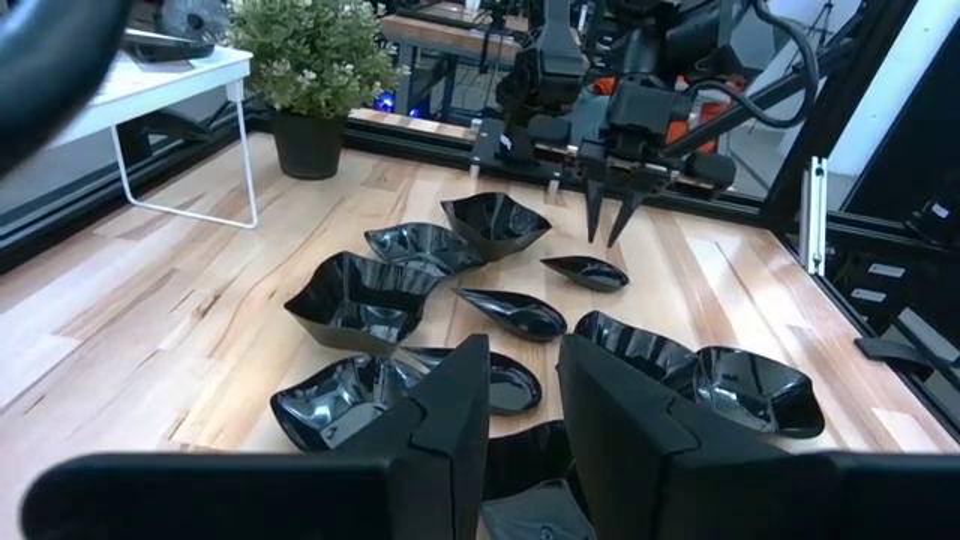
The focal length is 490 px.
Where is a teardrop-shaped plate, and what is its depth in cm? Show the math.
Position in the image: (591, 272)
Opposite edges: (552, 258), (624, 285)
Span in pixels = √((624 − 552)² + (285 − 258)²) = 77 px
True span ≈ 7.3 cm
Depth = focal length × true span ÷ span in pixels = 490 × 7.3 ÷ 77 = 46.5 cm
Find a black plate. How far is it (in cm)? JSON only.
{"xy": [491, 219], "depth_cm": 51.4}
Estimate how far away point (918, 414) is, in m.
0.38
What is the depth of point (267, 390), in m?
0.31
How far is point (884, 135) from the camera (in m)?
2.58
